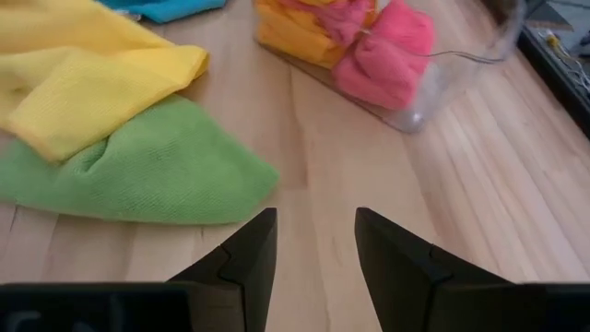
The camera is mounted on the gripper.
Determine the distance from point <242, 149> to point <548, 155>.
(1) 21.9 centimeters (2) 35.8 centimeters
(2)

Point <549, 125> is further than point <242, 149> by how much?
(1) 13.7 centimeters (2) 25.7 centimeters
(1)

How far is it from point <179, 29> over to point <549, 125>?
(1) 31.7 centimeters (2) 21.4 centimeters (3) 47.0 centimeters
(3)

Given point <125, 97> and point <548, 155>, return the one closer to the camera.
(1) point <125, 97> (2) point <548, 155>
(1)

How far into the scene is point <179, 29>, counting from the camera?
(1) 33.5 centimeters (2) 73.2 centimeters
(1)

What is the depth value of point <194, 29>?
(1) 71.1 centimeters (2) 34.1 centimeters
(2)

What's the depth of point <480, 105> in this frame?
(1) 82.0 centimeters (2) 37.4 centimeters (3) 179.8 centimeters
(2)

